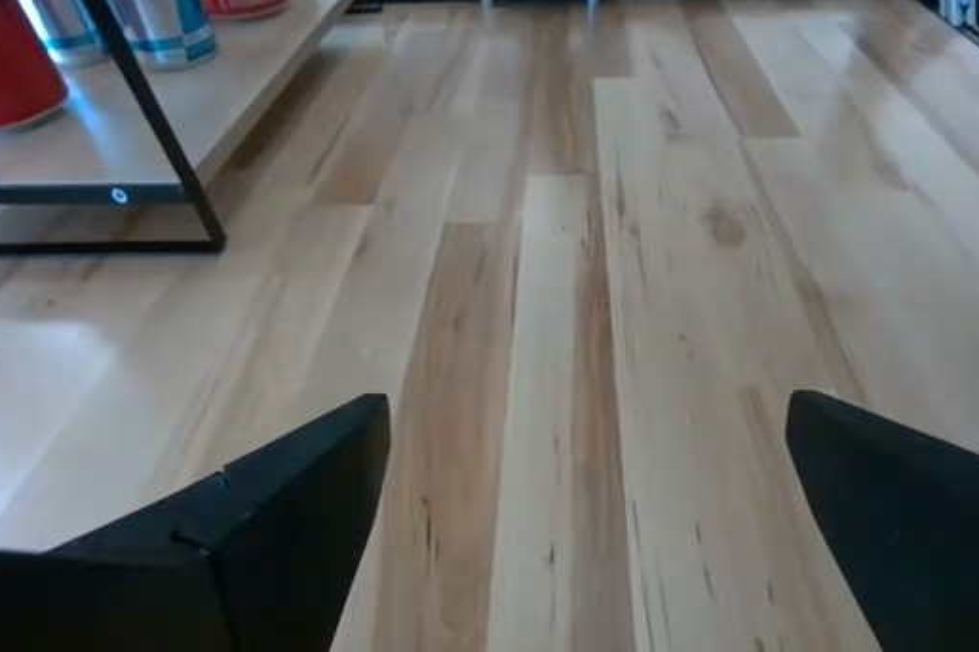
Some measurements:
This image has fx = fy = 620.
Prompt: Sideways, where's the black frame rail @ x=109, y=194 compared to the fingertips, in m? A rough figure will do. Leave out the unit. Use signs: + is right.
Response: -0.22

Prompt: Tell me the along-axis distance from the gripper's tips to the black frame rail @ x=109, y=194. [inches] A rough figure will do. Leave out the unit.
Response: 8

